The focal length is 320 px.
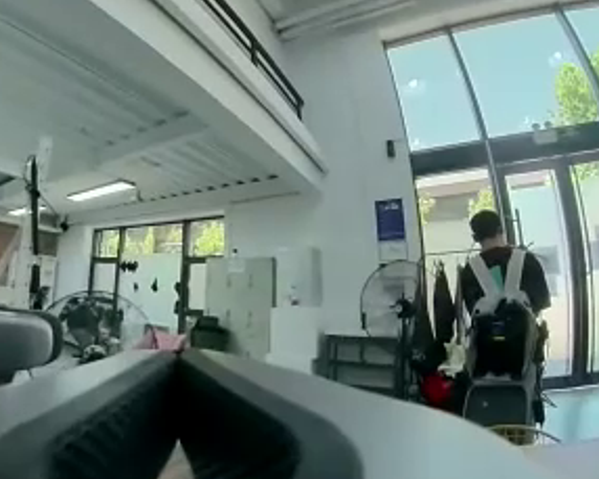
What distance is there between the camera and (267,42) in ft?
12.483

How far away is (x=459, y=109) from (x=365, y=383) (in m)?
3.390

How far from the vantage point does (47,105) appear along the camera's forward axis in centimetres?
190.6

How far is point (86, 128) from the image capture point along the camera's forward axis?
2.423 meters

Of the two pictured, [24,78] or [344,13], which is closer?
[24,78]

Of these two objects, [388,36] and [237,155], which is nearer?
[237,155]

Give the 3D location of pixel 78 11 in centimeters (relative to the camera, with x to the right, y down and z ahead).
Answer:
(-92.3, -104.6, 95.9)

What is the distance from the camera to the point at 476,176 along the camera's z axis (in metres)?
3.769

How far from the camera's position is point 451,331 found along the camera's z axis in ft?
10.482

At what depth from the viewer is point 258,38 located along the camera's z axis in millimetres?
3601

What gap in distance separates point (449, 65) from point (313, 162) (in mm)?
2392

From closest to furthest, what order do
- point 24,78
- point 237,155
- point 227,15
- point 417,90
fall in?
point 24,78
point 227,15
point 237,155
point 417,90

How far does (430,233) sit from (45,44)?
4155 millimetres

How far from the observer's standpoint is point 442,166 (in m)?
3.903

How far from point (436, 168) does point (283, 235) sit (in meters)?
2.050

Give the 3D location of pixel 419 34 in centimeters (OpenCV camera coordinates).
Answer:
(190.7, -281.8, 415.8)

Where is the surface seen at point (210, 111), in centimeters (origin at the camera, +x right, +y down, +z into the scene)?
(-57.0, -87.3, 198.2)

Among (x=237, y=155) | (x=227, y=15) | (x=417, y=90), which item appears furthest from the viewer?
(x=417, y=90)

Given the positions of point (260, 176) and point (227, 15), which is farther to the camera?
point (260, 176)

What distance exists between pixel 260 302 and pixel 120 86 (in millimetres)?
2834

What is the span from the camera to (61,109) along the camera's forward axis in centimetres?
202.0

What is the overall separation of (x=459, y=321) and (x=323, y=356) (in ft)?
4.642

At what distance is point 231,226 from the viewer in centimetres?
436.6
